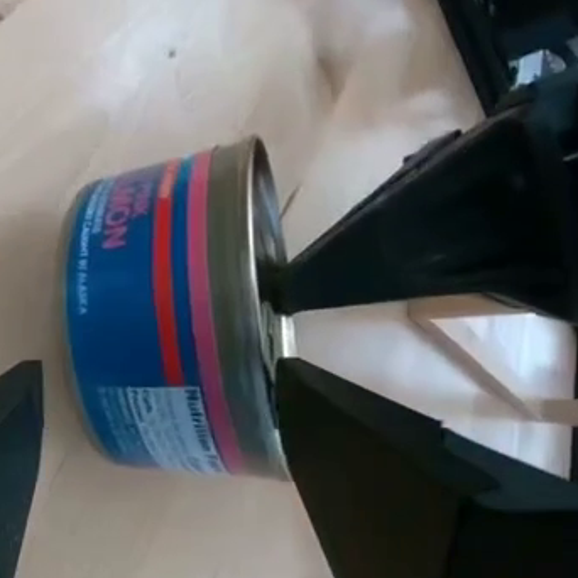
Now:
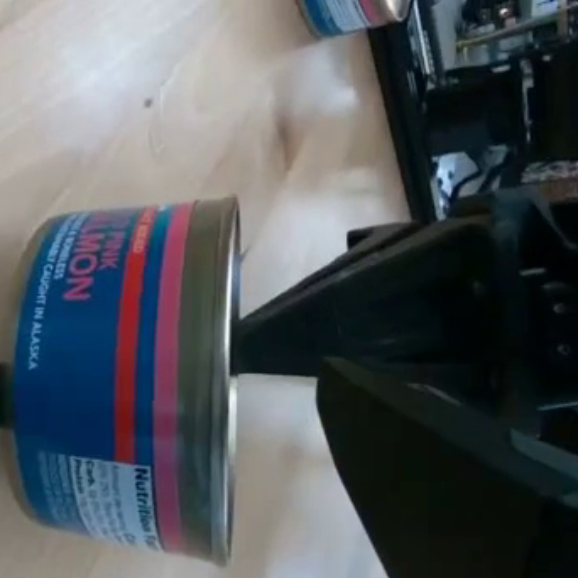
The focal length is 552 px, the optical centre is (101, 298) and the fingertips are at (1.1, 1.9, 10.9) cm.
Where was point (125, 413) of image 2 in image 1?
[170, 342]
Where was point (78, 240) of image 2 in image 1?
[112, 197]
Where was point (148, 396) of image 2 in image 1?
[188, 325]
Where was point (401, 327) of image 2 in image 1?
[451, 238]
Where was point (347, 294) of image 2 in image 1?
[388, 217]
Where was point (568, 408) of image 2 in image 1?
out of view
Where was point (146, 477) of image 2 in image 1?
[196, 397]
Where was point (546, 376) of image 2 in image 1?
out of view
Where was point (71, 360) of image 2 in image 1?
[115, 302]
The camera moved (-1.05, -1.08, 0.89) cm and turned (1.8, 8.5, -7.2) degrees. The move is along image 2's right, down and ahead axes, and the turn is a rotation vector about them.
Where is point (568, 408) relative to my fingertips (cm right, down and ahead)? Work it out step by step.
Match in image 1: out of view, so can't triangulate
Depth by eye ~ 15.0 cm
Right of the camera ~ 12.9 cm
Down from the camera ~ 3.0 cm
Offset = (right, down, depth) - fingertips = (12.9, 3.0, 15.0) - (1.1, 1.9, 10.9) = (11.8, 1.1, 4.1) cm
Would the fingertips close on that exact spot? no
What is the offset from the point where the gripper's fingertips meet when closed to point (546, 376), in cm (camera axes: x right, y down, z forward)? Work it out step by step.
Match in image 1: out of view, so can't triangulate
Depth by eye ~ 14.4 cm
Right of the camera ~ 11.8 cm
Down from the camera ~ 2.0 cm
Offset = (right, down, depth) - fingertips = (11.8, 2.0, 14.4) - (1.1, 1.9, 10.9) = (10.7, 0.1, 3.5) cm
Would the fingertips close on that exact spot? no
